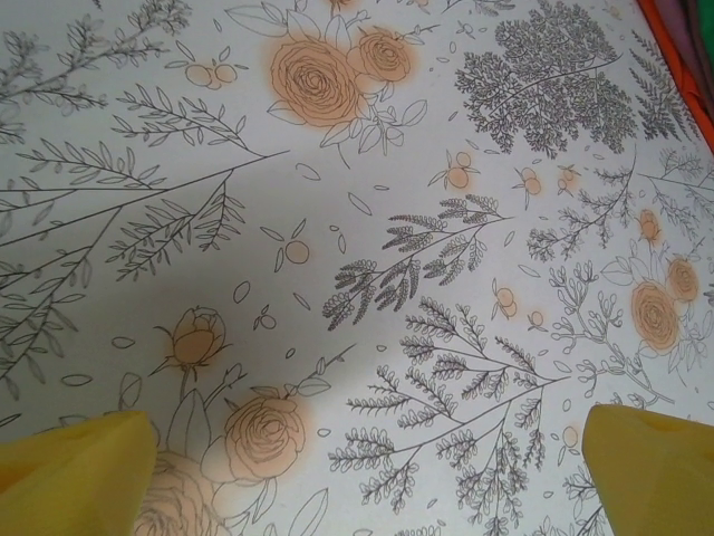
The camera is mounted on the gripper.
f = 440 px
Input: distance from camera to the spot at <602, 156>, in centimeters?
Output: 25.7
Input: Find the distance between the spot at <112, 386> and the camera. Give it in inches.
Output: 5.1
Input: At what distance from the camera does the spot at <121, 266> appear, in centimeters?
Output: 13.8
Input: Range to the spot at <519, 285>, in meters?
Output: 0.205
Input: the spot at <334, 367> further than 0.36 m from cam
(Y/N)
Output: N
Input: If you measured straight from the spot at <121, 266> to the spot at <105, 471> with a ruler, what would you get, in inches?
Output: 3.0
